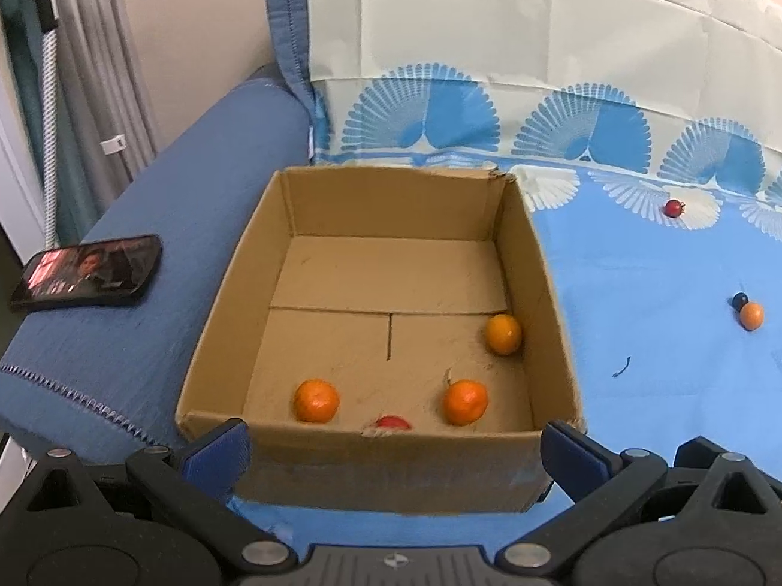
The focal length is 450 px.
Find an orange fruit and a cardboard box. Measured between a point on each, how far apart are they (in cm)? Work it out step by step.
Orange fruit: pixel (316, 398), depth ≈ 37.0 cm
Cardboard box: pixel (363, 279), depth ≈ 51.9 cm
Gap in the image plane ≈ 11.6 cm
Depth gap = 51.9 - 37.0 = 14.9 cm
Straight-line distance = √(gap in the image plane² + depth gap²) = √(11.6² + 14.9²) = 18.9 cm
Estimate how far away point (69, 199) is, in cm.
69.1
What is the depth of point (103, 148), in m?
0.68
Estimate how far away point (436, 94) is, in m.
0.68
